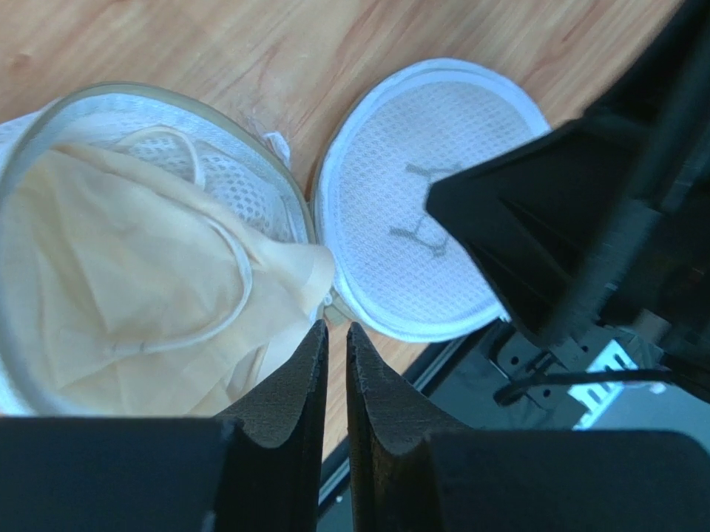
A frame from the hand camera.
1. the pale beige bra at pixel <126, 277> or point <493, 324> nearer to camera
pale beige bra at pixel <126, 277>
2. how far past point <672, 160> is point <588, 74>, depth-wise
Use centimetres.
20.0
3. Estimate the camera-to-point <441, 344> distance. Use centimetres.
31.6
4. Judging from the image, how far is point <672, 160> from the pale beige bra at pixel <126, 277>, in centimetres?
21.6
